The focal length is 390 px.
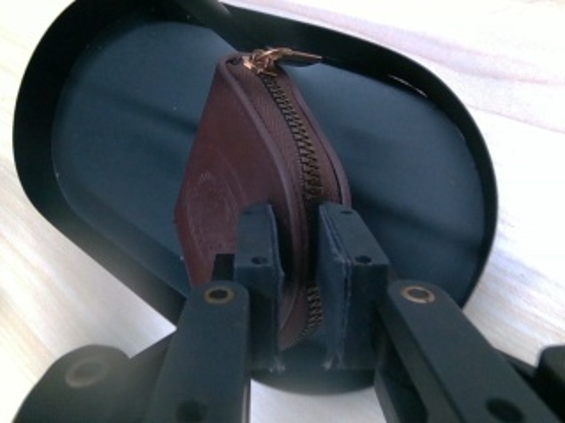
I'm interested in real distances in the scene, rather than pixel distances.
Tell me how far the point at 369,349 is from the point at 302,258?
0.115ft

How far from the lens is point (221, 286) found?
73mm

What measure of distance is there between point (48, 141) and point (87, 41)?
0.255 feet

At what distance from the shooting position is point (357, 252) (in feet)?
0.259

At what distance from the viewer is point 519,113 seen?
0.533 feet

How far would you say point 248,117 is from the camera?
126 millimetres

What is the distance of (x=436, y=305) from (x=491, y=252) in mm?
109

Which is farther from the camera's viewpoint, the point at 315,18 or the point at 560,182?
the point at 315,18

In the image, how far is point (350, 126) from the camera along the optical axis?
186 millimetres

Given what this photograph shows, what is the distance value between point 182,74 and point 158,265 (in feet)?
0.383

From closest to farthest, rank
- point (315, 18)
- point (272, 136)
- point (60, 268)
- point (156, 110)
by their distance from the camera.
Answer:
point (272, 136) < point (315, 18) < point (156, 110) < point (60, 268)

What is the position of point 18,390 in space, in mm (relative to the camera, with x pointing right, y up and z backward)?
(-188, -128, -261)

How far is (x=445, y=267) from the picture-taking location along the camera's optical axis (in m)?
0.166

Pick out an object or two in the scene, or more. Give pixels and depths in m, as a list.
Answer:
- brown leather zip pouch [241, 177]: 0.136 m
- black oval metal tray [451, 150]: 0.169 m

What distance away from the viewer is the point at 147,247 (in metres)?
0.230

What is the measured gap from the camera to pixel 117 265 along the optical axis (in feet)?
0.725

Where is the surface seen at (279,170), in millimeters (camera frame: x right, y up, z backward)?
(-1, 12, -114)

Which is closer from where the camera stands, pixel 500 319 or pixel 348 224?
pixel 348 224
